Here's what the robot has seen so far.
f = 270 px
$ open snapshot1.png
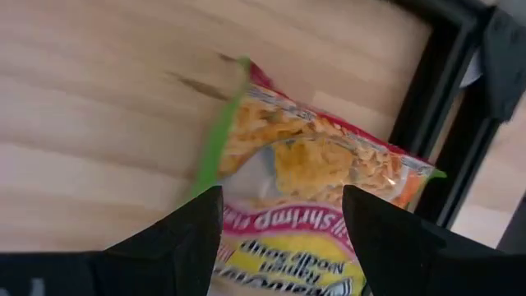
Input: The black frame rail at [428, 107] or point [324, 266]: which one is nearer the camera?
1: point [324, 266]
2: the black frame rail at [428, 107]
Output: 1
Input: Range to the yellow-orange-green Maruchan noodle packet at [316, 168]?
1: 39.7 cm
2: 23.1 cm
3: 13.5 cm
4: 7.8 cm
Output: 3
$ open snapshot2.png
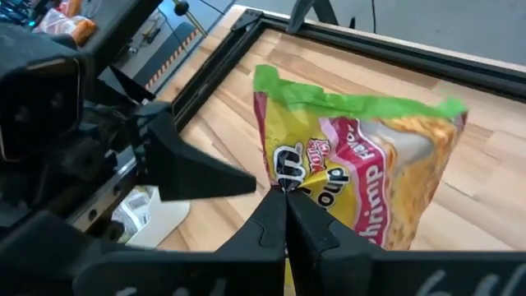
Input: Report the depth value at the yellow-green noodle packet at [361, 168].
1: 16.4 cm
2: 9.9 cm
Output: 2
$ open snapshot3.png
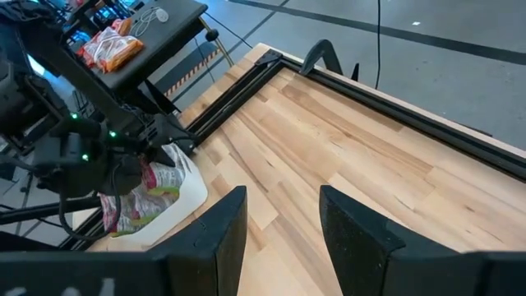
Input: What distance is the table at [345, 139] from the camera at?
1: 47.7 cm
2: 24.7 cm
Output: 1
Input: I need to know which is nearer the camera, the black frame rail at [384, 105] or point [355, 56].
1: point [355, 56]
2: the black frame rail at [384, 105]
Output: 2
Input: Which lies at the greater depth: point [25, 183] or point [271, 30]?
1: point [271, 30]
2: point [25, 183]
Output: 2
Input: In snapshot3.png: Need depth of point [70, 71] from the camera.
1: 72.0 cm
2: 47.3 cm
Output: 2
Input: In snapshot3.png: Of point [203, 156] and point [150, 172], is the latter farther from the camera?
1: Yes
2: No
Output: 2
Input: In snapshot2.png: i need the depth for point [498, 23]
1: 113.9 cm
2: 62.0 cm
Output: 1
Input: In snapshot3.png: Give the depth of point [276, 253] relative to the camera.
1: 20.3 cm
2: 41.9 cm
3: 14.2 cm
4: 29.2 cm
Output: 2
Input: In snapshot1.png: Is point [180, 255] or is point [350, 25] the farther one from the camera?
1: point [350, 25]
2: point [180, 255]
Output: 1
